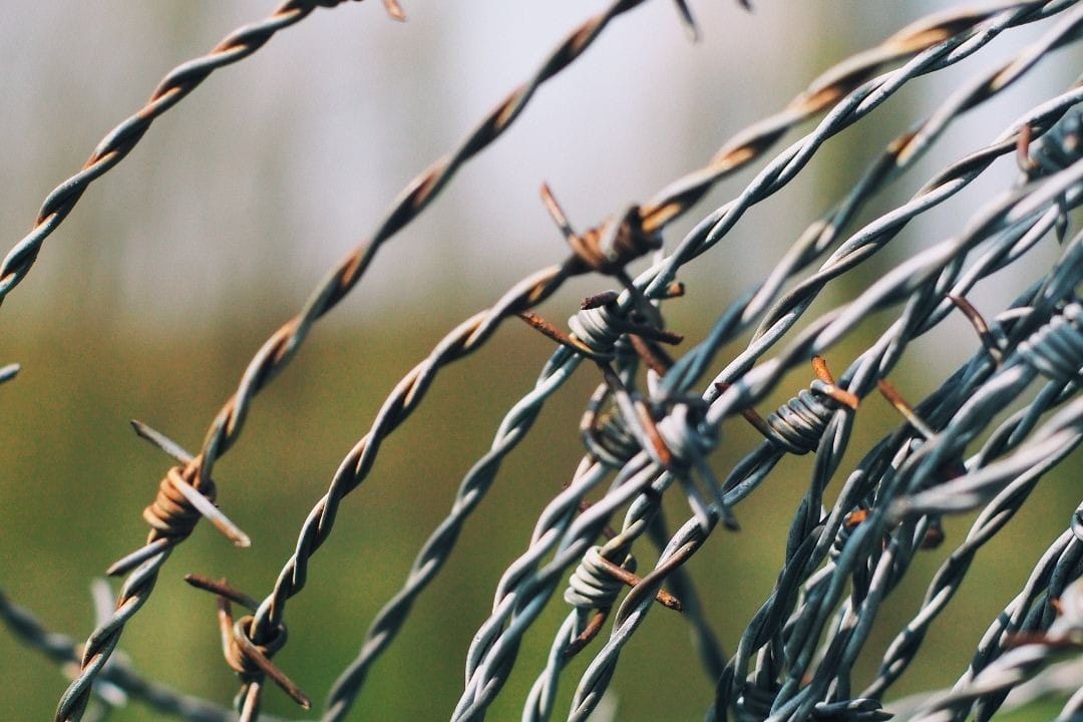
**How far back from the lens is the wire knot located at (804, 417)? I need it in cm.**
Roughly 24.8 cm.

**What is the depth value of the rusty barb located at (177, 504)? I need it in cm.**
About 23.9 cm from the camera.

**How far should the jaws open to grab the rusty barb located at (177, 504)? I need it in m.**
It measures about 0.017 m.

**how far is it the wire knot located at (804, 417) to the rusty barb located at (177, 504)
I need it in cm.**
I get 11.3 cm.

